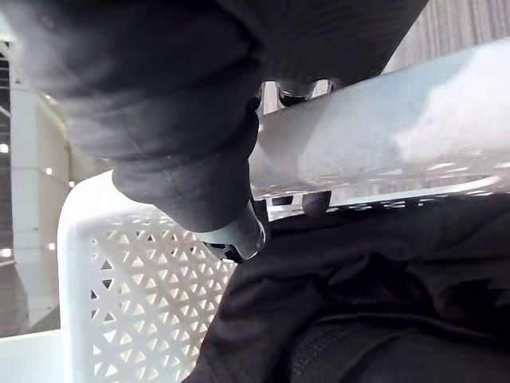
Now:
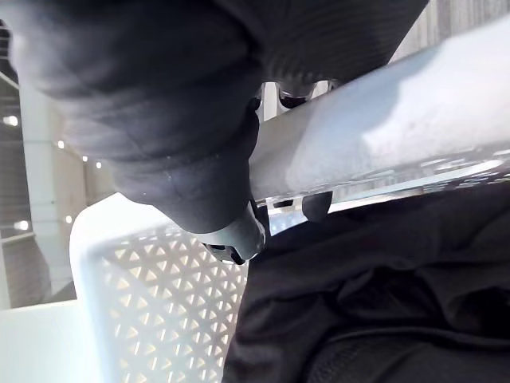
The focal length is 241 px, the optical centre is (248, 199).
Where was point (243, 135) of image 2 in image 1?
on the gripper
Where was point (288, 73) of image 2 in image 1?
on the gripper
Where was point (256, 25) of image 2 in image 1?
on the gripper
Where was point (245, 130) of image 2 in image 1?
on the gripper
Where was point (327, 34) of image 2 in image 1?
on the gripper
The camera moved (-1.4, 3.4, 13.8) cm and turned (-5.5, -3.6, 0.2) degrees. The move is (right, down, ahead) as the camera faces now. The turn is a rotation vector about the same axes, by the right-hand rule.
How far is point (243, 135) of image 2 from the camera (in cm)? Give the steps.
Same point in image 1: it moves with the camera, so can't triangulate
Depth by eye ≈ 6.5 cm
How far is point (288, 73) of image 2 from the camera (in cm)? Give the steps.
Same point in image 1: it moves with the camera, so can't triangulate
Depth by eye ≈ 7.5 cm
